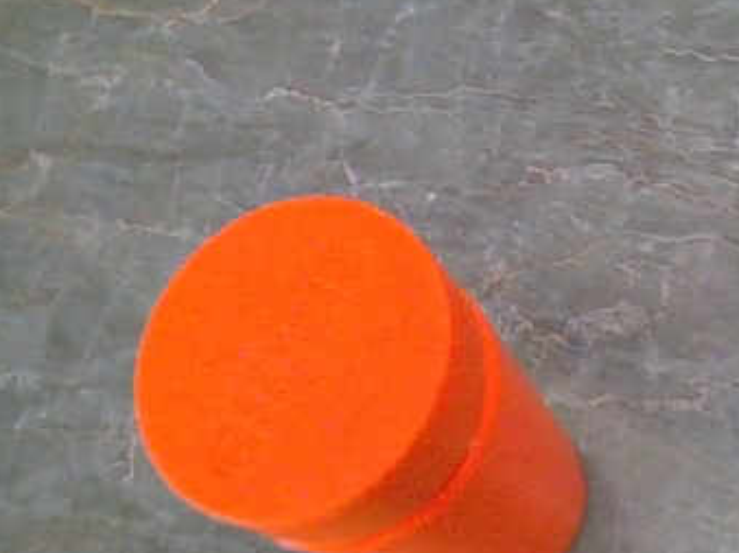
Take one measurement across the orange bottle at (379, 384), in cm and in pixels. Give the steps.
Physical span ~ 4.7 cm
Endpoints: (312, 551), (430, 257)
Apparent span = sqrt((430 - 312)**2 + (551 - 257)**2) = 317 px
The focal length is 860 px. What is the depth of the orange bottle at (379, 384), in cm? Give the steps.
Distance = focal length * physical span / apparent span = 860 * 4.7 / 317 = 12.8 cm
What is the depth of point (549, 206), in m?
0.242
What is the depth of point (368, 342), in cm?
12.0
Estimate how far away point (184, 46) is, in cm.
29.9
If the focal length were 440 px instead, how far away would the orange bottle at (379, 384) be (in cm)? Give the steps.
Distance = focal length * physical span / apparent span = 440 * 4.7 / 317 = 6.5 cm
